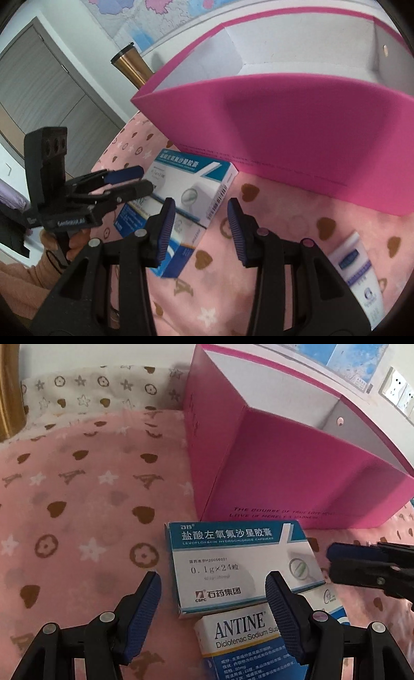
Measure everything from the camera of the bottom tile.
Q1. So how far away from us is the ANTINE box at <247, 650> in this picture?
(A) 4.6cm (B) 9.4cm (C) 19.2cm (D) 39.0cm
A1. (B) 9.4cm

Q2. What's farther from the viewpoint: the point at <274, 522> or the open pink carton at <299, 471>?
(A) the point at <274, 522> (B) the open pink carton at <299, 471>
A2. (A) the point at <274, 522>

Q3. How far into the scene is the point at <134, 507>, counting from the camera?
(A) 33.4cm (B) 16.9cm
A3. (B) 16.9cm

